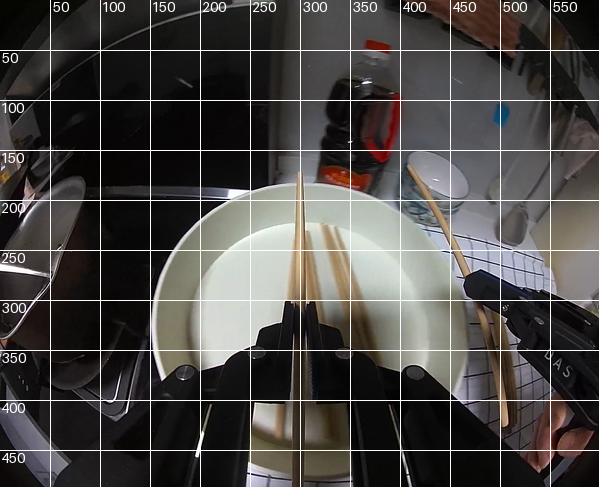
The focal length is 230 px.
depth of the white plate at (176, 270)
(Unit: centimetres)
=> around 19.1cm
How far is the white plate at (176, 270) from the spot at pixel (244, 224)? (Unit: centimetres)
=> around 10.0cm
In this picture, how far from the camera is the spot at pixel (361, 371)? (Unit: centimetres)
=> around 6.8cm
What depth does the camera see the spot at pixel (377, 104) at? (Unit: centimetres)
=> around 22.0cm
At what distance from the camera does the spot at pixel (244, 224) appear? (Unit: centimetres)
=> around 26.2cm
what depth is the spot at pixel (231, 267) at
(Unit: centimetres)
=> around 25.0cm
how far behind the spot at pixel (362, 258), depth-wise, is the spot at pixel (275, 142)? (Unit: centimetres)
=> around 6.6cm
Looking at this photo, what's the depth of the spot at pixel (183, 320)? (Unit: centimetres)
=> around 19.8cm
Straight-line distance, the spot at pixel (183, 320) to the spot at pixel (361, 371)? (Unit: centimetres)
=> around 18.9cm
